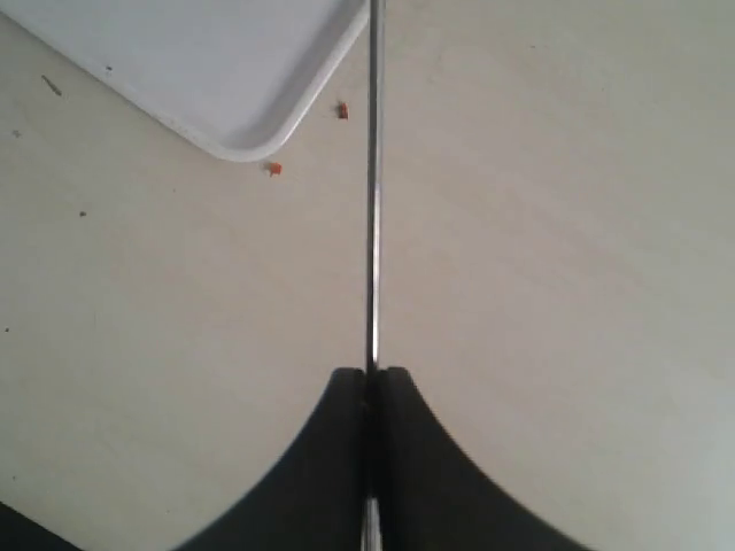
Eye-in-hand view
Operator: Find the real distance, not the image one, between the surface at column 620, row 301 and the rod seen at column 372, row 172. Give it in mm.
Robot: about 148mm
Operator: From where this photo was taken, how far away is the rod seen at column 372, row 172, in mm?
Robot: about 301mm
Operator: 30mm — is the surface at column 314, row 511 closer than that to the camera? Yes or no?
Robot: no
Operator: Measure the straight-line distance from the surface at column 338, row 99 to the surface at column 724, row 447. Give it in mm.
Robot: about 276mm
